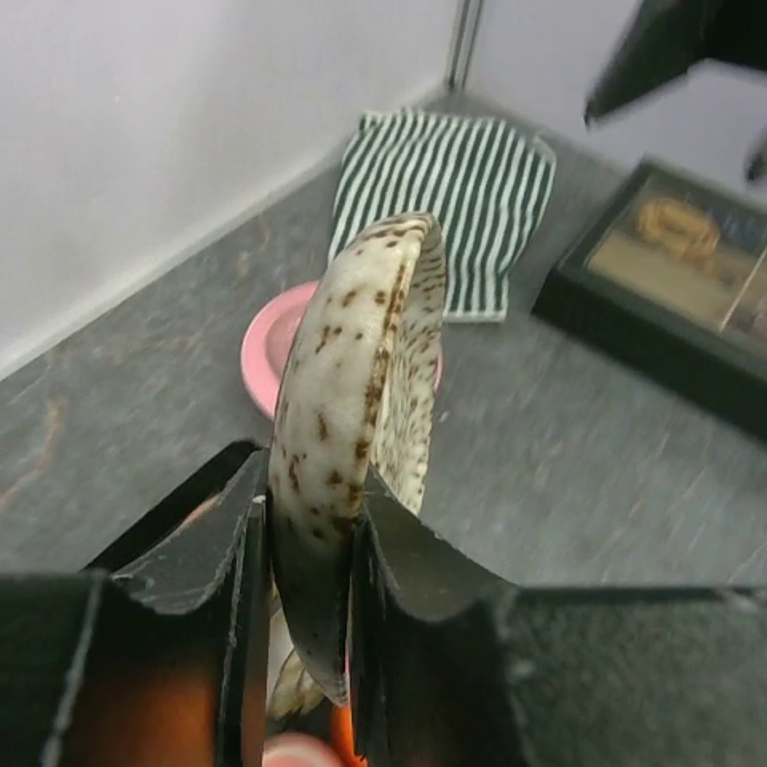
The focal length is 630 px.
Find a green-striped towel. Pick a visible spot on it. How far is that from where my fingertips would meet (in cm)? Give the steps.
Where the fingertips would meet: pixel (308, 464), depth ≈ 14.9 cm
Green-striped towel: pixel (475, 174), depth ≈ 79.4 cm
Forward = object depth − fingertip depth = 79.4 − 14.9 = 64.5 cm
Right of the fingertips ≈ 20.5 cm
Down from the fingertips ≈ -28.7 cm
Total distance = √(forward² + right² + down²) = √(64.5² + 20.5² + (-28.7)²) = 73.5 cm
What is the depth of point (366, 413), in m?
0.098
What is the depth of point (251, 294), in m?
0.708
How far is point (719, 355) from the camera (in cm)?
57.8
